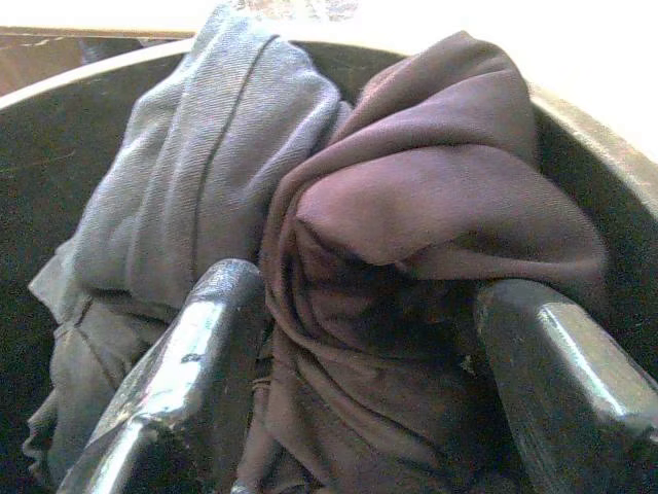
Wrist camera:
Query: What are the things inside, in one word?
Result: Container
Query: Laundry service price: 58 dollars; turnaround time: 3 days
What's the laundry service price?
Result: The laundry service price is 58 dollars.
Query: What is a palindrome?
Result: A palindrome is a word or phrase that reads the same forwards and backwards.
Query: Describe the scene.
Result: Two black gripper fingers reach into a dark, round-rimmed container holding crumpled fabric. A grey-blue piece lies on the left and a dark purplish-brown piece lies on the right. The area beyond the rim is very bright.
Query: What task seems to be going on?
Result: Picking up pieces of fabric
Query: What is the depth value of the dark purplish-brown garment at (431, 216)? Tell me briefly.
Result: 84 mm.
